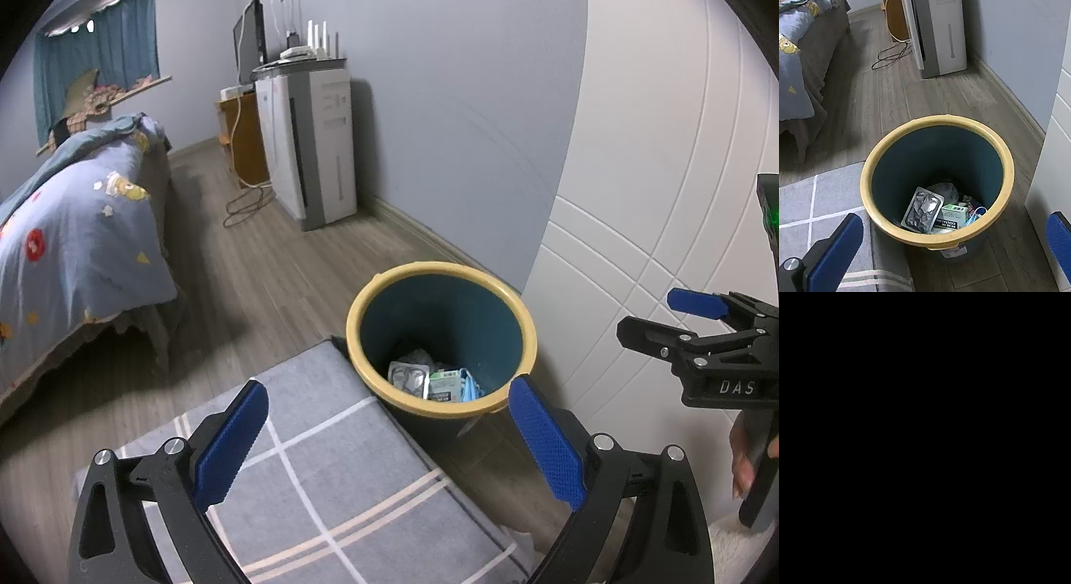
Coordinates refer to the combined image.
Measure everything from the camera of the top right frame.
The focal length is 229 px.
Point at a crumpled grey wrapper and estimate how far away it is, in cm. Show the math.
Position in the image: (922, 209)
Edge pixels: (908, 205), (936, 218)
Size in pixels = sqrt((936 - 908)^2 + (218 - 205)^2) = 31 px
Physical size ≈ 6.8 cm
Depth = focal length * physical size / size in pixels = 229 * 6.8 / 31 = 50.2 cm
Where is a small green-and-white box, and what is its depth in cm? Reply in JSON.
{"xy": [952, 216], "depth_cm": 47.6}
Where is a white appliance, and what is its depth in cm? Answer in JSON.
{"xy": [937, 15], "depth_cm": 84.7}
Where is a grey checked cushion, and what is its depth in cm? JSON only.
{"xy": [854, 281], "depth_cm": 28.3}
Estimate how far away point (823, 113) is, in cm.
85.1
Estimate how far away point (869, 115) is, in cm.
92.0
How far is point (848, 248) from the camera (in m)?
0.087
